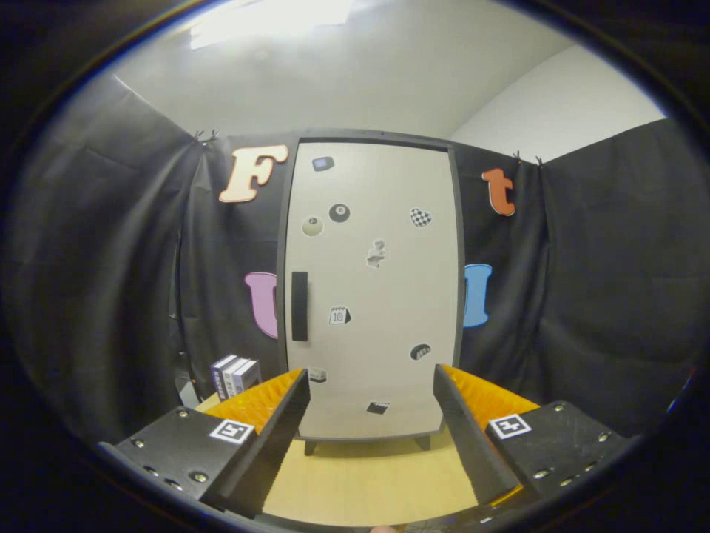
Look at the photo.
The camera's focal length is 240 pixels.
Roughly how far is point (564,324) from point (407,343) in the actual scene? about 34.2 inches
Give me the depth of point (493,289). about 34.5 inches
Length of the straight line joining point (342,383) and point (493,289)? about 30.0 inches
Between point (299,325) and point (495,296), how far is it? about 32.4 inches
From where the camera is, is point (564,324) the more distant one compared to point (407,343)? yes
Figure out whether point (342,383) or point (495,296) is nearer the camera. point (342,383)
